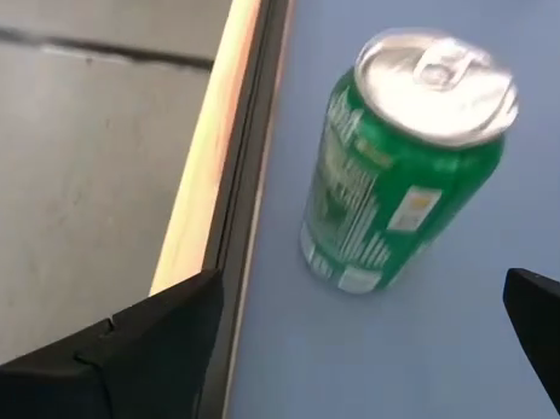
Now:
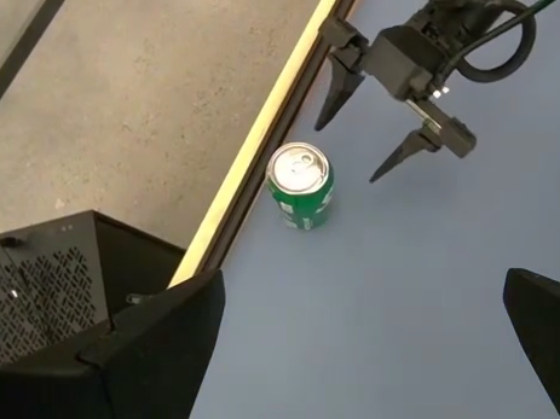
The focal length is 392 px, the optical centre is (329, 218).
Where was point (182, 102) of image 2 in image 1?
[45, 201]
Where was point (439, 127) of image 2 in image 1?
out of view
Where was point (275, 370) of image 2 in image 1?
out of view
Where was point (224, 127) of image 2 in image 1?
[113, 220]
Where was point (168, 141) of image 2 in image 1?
[33, 256]
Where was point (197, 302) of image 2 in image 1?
on the gripper
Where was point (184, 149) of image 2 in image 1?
[59, 261]
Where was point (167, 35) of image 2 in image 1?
[10, 125]
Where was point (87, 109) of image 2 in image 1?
out of view
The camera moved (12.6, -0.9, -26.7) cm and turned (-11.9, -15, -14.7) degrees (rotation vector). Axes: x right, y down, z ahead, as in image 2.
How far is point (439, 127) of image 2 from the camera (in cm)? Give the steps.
Same point in image 1: out of view, so can't triangulate
Depth ~ 36.6 cm
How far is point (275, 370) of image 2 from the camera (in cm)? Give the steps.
Same point in image 1: out of view, so can't triangulate
Depth ~ 44.3 cm
